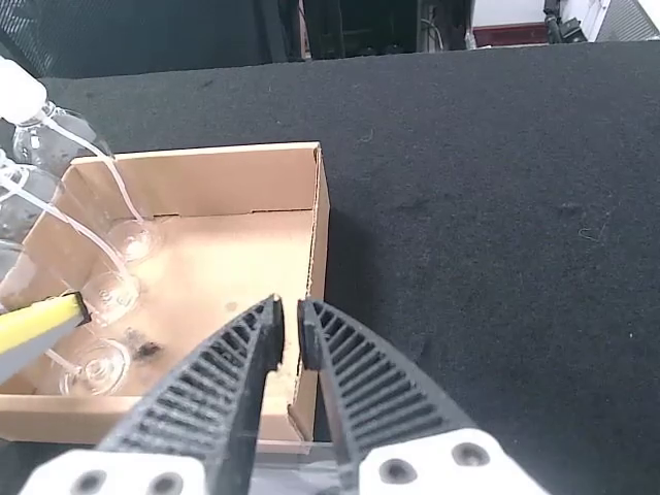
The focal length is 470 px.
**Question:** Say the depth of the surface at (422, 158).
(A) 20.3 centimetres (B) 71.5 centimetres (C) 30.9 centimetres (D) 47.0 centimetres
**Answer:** (C) 30.9 centimetres

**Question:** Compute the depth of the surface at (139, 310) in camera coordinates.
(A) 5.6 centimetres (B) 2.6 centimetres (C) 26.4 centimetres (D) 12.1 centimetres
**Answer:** (C) 26.4 centimetres

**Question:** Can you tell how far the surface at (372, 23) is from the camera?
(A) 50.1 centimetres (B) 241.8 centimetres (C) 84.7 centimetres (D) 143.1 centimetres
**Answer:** (D) 143.1 centimetres

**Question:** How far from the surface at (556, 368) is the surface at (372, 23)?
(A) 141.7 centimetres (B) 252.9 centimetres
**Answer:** (A) 141.7 centimetres

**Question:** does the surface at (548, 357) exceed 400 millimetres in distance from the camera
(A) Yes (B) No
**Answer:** (B) No

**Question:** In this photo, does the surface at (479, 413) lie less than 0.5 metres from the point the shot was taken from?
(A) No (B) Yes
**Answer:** (B) Yes

